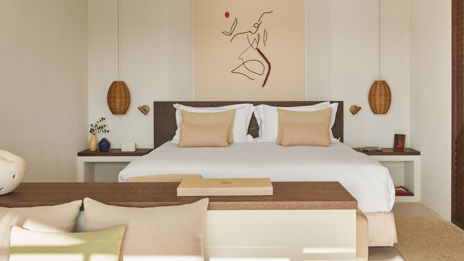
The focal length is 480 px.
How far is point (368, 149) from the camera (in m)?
5.412
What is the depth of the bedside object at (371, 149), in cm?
542.4
